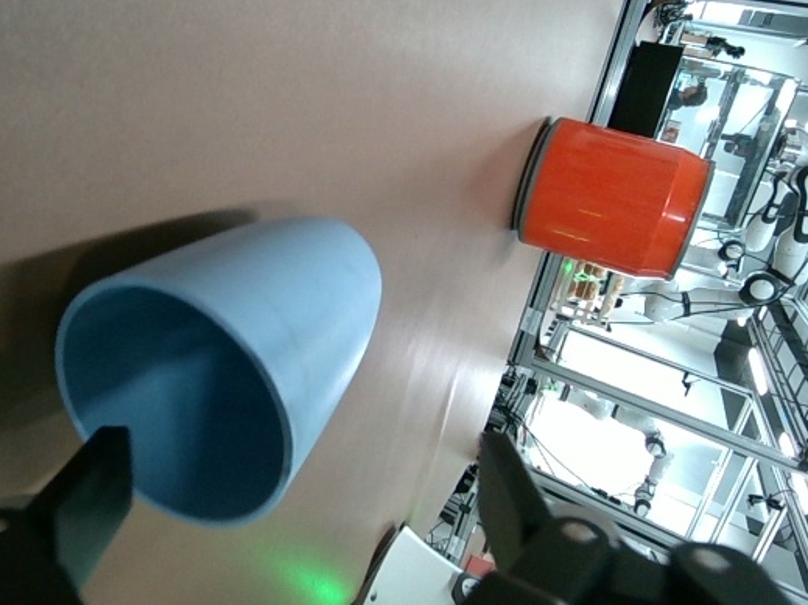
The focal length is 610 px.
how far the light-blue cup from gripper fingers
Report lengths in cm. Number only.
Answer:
6.0
